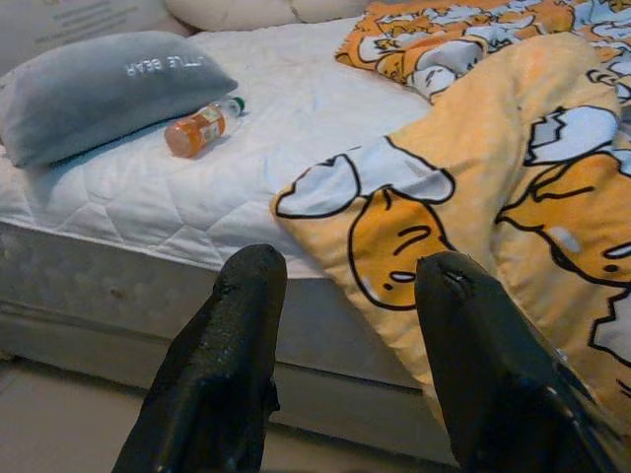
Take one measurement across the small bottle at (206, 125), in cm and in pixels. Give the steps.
Physical span ≈ 4.9 cm
Edge pixels: (198, 111), (215, 139)
Apparent span = √((215 − 198)² + (139 − 111)²) = 33 px
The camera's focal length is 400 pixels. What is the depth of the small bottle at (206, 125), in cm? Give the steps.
Distance = focal length × physical span ÷ apparent span = 400 × 4.9 ÷ 33 = 59.4 cm
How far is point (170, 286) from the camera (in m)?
0.623
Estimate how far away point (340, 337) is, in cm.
54.4
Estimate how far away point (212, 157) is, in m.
0.609
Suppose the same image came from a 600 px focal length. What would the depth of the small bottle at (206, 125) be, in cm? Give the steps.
Distance = focal length × physical span ÷ apparent span = 600 × 4.9 ÷ 33 = 89.1 cm
